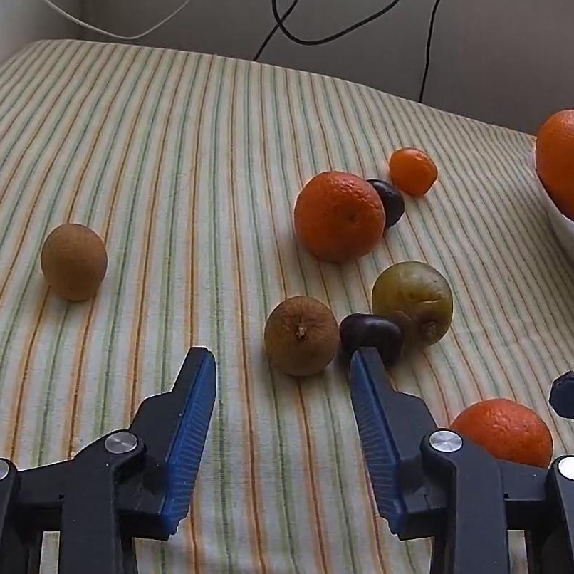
A gripper closing on the small brown round fruit at <301, 331> needs an opening of about 1.0 inches.
The camera sees the small brown round fruit at <301, 331> at a depth of 5.4 inches.
